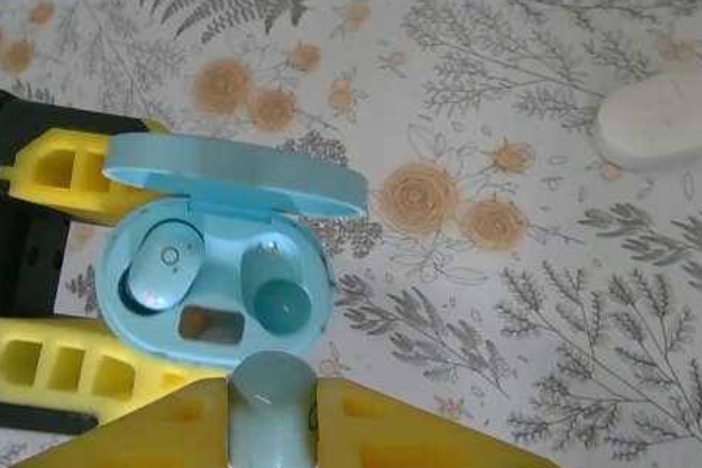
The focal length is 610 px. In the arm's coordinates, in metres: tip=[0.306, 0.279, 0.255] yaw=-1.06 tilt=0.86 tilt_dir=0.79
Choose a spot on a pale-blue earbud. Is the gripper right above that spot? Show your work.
Pale-blue earbud: pixel (275, 411)
Spot straight below the gripper: (271, 411)
Gap right in the image ~ 0.003 m
Gap up in the image ~ -0.001 m
Image right, in the arm's axes = (cos(yaw), sin(yaw)) = (cos(-1.06), sin(-1.06)) = (0.489, -0.872)
Image up, in the arm's axes = (-sin(yaw), cos(yaw)) = (0.872, 0.489)
Move = gap right * image right + gap up * image up = 0.003 * (0.489, -0.872) + (-0.001) * (0.872, 0.489) = (0.001, -0.003) m
Goal = tip + move = (0.306, 0.279) + (0.001, -0.003) = (0.307, 0.276) m
Distance to move = sqrt(0.001**2 + (-0.003)**2) = 0.003 m
Lined up (within 0.02 m)? 0.003 < 0.02, so yes
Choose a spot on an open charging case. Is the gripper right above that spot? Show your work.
Open charging case: pixel (298, 273)
Spot straight below the gripper: (271, 411)
Gap right in the image ~ -0.008 m (measured parallel to the ground, though from here the point appears right of the landing spot)
Gap up in the image ~ 0.033 m
Image right, in the arm's axes = (cos(yaw), sin(yaw)) = (cos(-1.06), sin(-1.06)) = (0.489, -0.872)
Image up, in the arm's axes = (-sin(yaw), cos(yaw)) = (0.872, 0.489)
Move = gap right * image right + gap up * image up = -0.008 * (0.489, -0.872) + 0.033 * (0.872, 0.489) = (0.025, 0.023) m
Goal = tip + move = (0.306, 0.279) + (0.025, 0.023) = (0.331, 0.302) m
Distance to move = sqrt(0.025**2 + 0.023**2) = 0.034 m
Lined up (within 0.02 m)? 0.034 >= 0.02, so no
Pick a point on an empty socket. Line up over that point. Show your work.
Empty socket: pixel (276, 298)
Spot straight below the gripper: (271, 411)
Gap right in the image ~ -0.013 m
Gap up in the image ~ 0.027 m
Image right, in the arm's axes = (cos(yaw), sin(yaw)) = (cos(-1.06), sin(-1.06)) = (0.489, -0.872)
Image up, in the arm's axes = (-sin(yaw), cos(yaw)) = (0.872, 0.489)
Move = gap right * image right + gap up * image up = -0.013 * (0.489, -0.872) + 0.027 * (0.872, 0.489) = (0.017, 0.025) m
Goal = tip + move = (0.306, 0.279) + (0.017, 0.025) = (0.323, 0.304) m
Distance to move = sqrt(0.017**2 + 0.025**2) = 0.030 m
Lined up before moving (within 0.02 m)? 0.030 >= 0.02, so no
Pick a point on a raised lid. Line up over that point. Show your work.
Raised lid: pixel (236, 173)
Spot straight below the gripper: (271, 411)
Gap right in the image ~ -0.009 m
Gap up in the image ~ 0.043 m
Image right, in the arm's axes = (cos(yaw), sin(yaw)) = (cos(-1.06), sin(-1.06)) = (0.489, -0.872)
Image up, in the arm's axes = (-sin(yaw), cos(yaw)) = (0.872, 0.489)
Move = gap right * image right + gap up * image up = -0.009 * (0.489, -0.872) + 0.043 * (0.872, 0.489) = (0.033, 0.029) m
Goal = tip + move = (0.306, 0.279) + (0.033, 0.029) = (0.339, 0.308) m
Distance to move = sqrt(0.033**2 + 0.029**2) = 0.044 m
Lined up before moving (within 0.02 m)? 0.044 >= 0.02, so no
